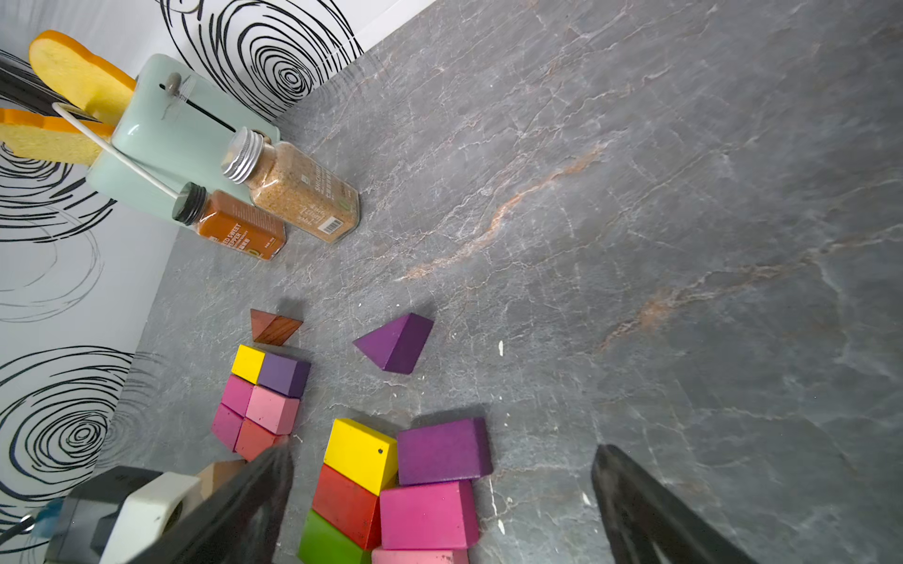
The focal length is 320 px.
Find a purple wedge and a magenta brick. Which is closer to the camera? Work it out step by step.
Purple wedge: pixel (397, 344), depth ≈ 21.4 cm
Magenta brick: pixel (427, 513), depth ≈ 18.1 cm
Compare the depths: 18.1 < 21.4
Closer: magenta brick
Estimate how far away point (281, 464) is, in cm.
8.9
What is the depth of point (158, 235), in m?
0.715
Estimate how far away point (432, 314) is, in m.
0.240
